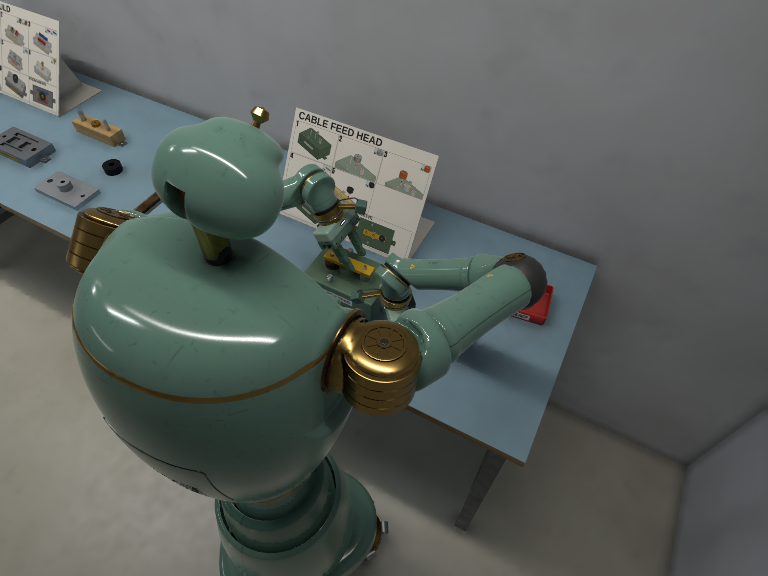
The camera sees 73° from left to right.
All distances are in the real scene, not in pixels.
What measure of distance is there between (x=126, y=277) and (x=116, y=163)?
3.764 feet

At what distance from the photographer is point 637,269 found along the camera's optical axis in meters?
1.401

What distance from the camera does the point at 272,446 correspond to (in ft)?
2.193

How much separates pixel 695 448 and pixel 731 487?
0.288 meters

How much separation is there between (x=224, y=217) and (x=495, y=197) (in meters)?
1.030

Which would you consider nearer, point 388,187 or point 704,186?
point 704,186

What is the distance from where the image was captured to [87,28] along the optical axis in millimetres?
1797

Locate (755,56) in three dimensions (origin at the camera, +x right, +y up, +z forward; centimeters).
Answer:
(67.5, 42.1, 95.0)

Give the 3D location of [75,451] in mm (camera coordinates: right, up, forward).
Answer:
(-1112, -589, 1884)

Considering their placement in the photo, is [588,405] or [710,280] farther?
[588,405]

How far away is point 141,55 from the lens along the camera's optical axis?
1760mm

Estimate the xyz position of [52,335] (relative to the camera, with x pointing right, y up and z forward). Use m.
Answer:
(-1.386, -0.199, 2.185)

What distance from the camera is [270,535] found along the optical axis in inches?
45.53

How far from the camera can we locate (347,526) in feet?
4.533

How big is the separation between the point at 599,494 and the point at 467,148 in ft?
4.259

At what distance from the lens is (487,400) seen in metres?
1.172

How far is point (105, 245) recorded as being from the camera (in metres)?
0.713

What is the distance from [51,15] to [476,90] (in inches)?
62.47

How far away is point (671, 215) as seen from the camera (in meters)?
1.245

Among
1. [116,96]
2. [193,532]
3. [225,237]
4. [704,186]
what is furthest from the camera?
[116,96]

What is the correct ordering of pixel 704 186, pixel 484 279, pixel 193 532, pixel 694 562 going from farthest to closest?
pixel 193 532 → pixel 694 562 → pixel 704 186 → pixel 484 279

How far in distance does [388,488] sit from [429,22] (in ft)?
4.783
